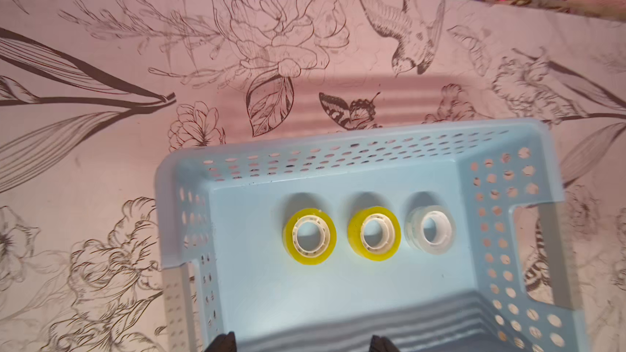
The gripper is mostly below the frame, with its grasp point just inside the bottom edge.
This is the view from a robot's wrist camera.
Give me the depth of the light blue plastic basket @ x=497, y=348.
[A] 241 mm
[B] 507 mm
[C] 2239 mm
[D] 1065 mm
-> A
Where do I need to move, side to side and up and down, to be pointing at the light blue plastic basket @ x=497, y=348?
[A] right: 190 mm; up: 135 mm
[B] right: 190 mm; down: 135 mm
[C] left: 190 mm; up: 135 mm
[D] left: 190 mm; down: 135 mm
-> B
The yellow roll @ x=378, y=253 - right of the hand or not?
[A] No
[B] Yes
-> B
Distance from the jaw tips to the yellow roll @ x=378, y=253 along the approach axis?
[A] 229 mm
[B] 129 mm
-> B
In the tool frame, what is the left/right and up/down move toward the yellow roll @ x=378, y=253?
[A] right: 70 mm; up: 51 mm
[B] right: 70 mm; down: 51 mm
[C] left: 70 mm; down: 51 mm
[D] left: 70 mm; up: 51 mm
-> B
